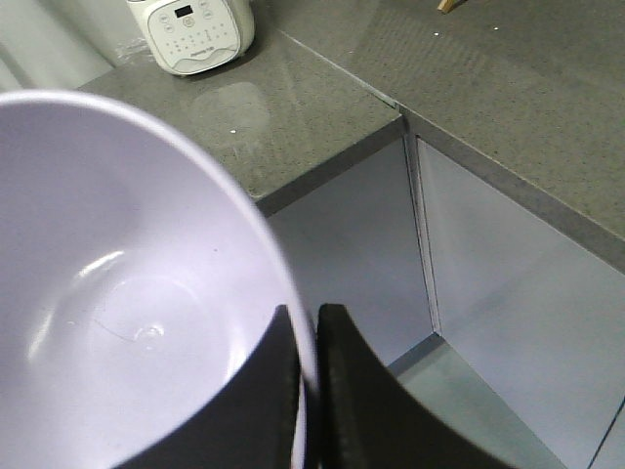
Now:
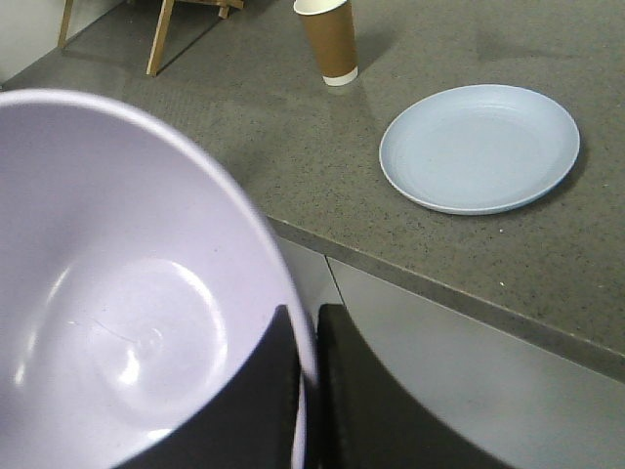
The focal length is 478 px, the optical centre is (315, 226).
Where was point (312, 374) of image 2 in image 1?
moved
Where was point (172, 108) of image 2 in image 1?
[468, 57]
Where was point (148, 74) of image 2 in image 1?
[439, 9]
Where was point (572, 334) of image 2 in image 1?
out of view
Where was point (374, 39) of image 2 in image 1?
out of view
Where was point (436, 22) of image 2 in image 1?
out of view
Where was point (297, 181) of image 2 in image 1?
out of view
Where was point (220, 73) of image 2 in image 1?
[535, 23]
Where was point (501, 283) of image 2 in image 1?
out of view
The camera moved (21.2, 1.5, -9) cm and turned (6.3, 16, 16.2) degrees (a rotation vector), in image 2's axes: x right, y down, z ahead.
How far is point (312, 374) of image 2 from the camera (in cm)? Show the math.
Match in image 1: it moved, so can't triangulate
Depth by eye: about 9.7 cm
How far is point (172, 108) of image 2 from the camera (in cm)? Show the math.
Match in image 1: (468, 57)
Lens distortion: small
Without the rotation = (468, 57) rotated by (-6.3, -16, -16.2) degrees = (287, 103)
Disparity in x = 287 - 172 = 115 px
Pixels from centre = 287 - 315 = -28 px
Depth = (focal length * move right - pixels from centre * move ahead) / disparity = (478 * 21.2 - (-28) * (-9)) / 115 = (10133.6 - 252) / 115 = 9881.6 / 115 = 85.9 cm
